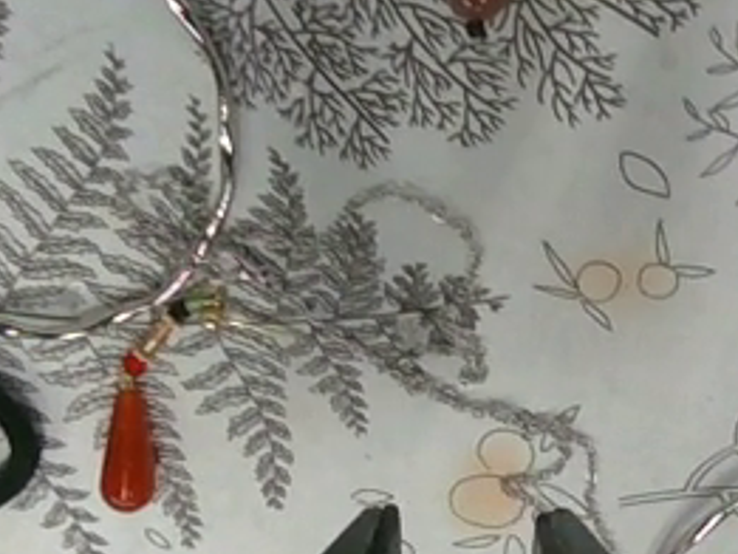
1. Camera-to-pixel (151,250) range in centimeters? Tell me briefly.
Roughly 17 centimetres from the viewpoint.
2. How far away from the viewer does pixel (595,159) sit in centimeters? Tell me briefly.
Somewhere near 16 centimetres.
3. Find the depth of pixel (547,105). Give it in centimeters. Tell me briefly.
It's roughly 16 centimetres from the lens.
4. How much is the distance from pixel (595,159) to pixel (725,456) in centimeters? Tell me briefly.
Looks like 6 centimetres.
